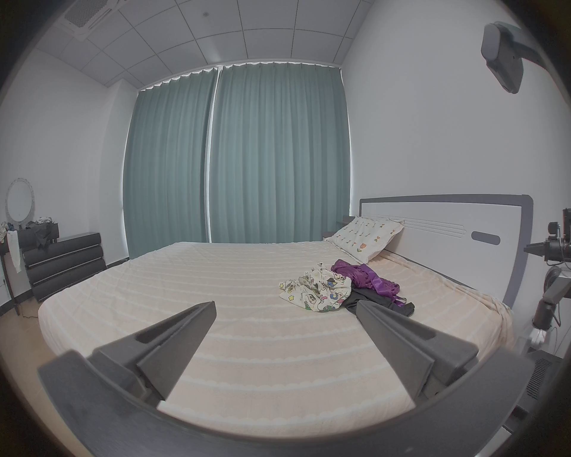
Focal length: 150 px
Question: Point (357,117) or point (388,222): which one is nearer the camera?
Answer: point (388,222)

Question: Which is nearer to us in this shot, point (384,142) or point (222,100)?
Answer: point (384,142)

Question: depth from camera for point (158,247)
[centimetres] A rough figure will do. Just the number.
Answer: 182

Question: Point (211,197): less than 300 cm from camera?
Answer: yes

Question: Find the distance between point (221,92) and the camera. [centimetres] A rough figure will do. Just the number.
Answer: 157

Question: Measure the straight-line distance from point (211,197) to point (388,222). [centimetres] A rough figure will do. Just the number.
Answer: 186

